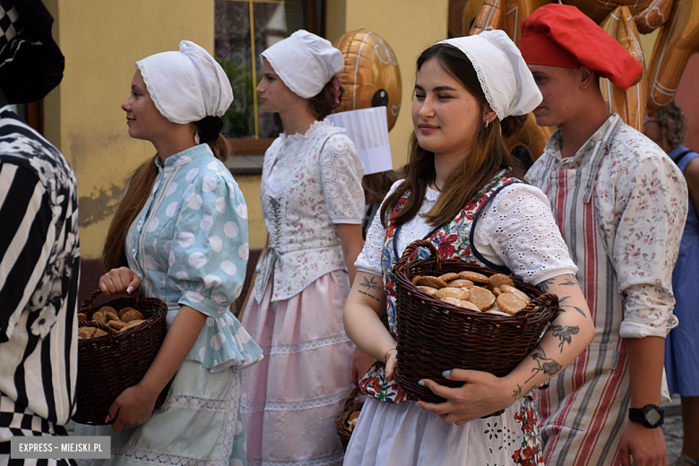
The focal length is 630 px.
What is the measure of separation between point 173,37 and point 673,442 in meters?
4.74

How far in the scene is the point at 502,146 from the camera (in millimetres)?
1758

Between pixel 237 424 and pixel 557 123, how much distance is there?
5.16 ft

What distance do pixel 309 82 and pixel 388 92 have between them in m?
1.10

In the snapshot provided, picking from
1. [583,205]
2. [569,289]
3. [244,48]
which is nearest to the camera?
[569,289]

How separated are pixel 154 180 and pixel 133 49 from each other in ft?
10.1

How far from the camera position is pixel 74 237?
121 cm

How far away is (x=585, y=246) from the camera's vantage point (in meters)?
2.15

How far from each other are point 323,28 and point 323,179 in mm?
3241

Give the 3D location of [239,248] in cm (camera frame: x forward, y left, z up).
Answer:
(201, 35, -5)

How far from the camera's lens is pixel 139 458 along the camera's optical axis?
75.2 inches

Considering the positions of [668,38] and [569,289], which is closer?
[569,289]

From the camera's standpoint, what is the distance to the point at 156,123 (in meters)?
2.13

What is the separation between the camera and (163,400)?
6.42 feet

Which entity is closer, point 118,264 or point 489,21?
point 118,264

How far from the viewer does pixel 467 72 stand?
1.70 metres

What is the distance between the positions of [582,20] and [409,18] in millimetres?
3700

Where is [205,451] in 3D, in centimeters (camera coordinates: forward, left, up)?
(197, 45, -68)

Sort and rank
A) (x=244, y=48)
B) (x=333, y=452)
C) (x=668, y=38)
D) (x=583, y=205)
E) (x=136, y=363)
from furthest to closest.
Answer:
(x=244, y=48), (x=668, y=38), (x=333, y=452), (x=583, y=205), (x=136, y=363)

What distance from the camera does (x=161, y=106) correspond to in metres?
2.09

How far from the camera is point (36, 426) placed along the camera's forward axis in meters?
1.19

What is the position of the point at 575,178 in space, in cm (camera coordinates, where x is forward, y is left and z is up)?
(224, -80, 19)

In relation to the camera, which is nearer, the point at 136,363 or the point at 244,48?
the point at 136,363
